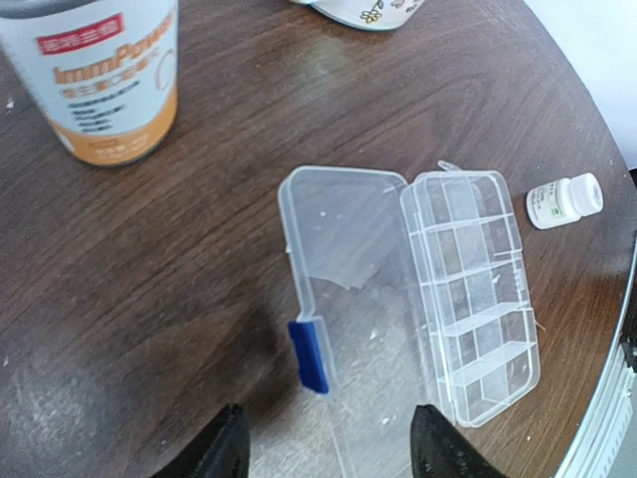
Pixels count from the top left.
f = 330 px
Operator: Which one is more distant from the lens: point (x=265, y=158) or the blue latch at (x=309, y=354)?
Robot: point (x=265, y=158)
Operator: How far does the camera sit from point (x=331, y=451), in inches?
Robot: 5.1 inches
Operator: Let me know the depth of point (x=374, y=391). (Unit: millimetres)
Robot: 141 millimetres
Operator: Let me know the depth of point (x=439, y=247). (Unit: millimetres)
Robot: 159 millimetres
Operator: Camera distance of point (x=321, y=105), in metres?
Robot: 0.155 metres
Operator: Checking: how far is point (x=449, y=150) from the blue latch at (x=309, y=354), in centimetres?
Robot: 14.3 centimetres
